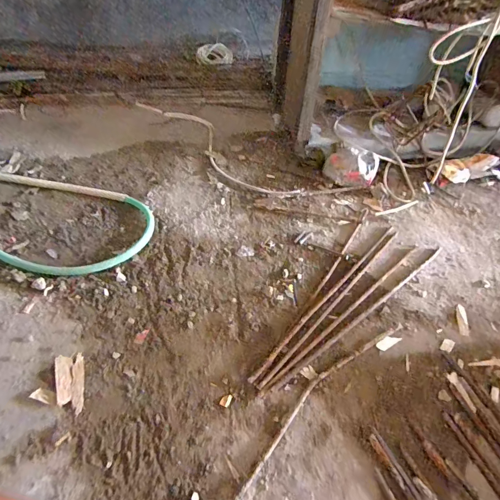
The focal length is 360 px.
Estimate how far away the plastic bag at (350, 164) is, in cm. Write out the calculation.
Opposite edges: (323, 166), (379, 166)
Physical size ≈ 16.3 cm
Apparent size = 379 − 323 = 56 px
Distance from the camera = focal length × physical size / apparent size = 360 × 16.3 / 56 = 104.8 cm
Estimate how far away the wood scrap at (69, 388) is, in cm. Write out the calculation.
Opposite edges: (76, 354), (79, 414)
Physical size ≈ 10.3 cm
Apparent size = √((79 − 76)² + (414 − 354)²) = 60 px
Distance from the camera = focal length × physical size / apparent size = 360 × 10.3 / 60 = 61.8 cm
